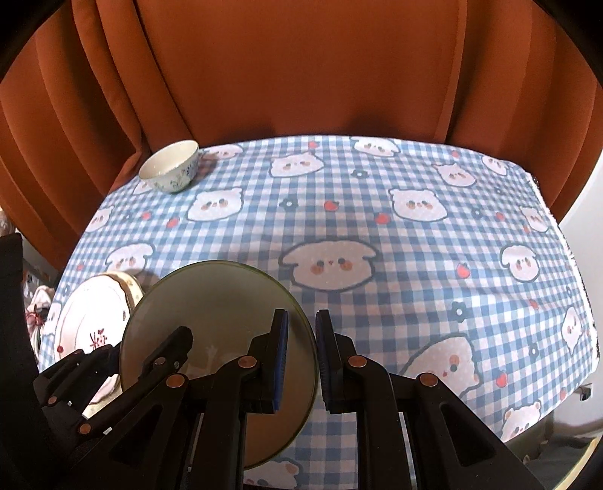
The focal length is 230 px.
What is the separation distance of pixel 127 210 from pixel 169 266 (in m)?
0.230

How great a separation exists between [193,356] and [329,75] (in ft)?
1.595

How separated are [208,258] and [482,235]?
1.413ft

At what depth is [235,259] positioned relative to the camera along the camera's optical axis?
0.980ft

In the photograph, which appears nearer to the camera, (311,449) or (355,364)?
(355,364)

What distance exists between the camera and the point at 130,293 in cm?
22.6

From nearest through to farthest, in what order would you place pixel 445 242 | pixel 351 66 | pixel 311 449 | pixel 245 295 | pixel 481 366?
pixel 245 295, pixel 311 449, pixel 481 366, pixel 445 242, pixel 351 66

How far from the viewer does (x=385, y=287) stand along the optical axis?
262 millimetres

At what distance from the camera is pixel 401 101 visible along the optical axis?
1.211ft

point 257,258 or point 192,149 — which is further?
point 192,149

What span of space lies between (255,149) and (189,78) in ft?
0.737

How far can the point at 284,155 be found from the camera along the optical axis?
0.434 m

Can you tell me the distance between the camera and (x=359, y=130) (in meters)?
0.450

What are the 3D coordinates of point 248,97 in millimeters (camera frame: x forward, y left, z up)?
(385, 106, 329)

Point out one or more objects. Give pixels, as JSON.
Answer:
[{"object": "bowl", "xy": [172, 168]}]

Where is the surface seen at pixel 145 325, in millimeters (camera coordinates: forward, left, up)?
(121, 100, -43)

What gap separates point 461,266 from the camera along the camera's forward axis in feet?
0.878

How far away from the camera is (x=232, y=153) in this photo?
1.503 ft
